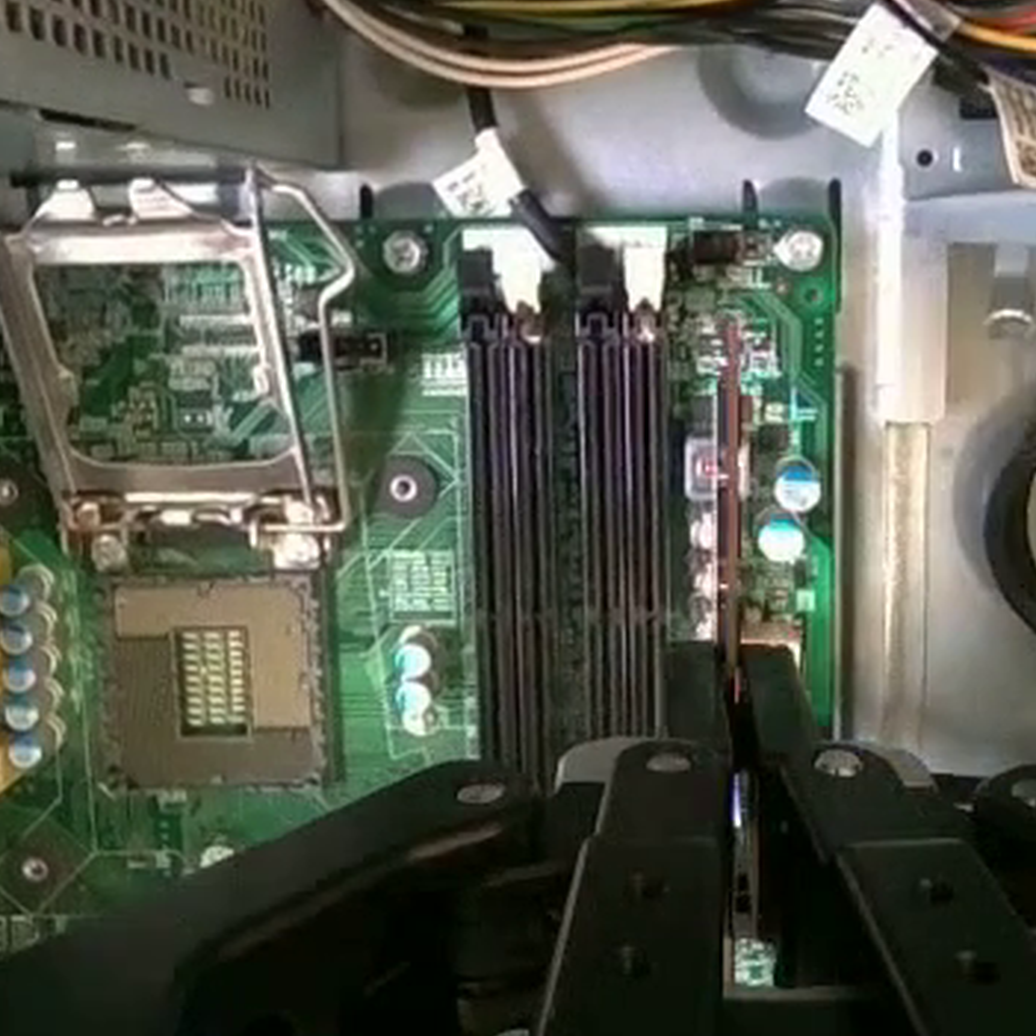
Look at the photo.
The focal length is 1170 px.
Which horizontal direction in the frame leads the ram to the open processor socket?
left

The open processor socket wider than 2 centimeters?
yes

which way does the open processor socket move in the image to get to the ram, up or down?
up

